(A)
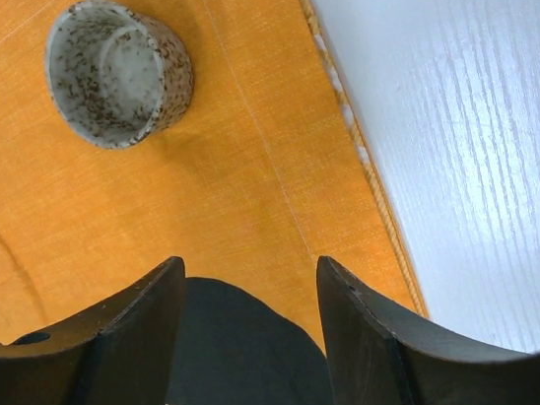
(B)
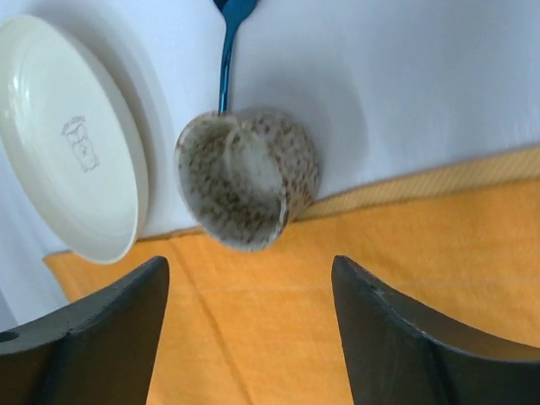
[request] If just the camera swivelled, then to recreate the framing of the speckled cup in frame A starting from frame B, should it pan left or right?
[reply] right
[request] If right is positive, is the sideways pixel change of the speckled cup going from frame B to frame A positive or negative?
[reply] negative
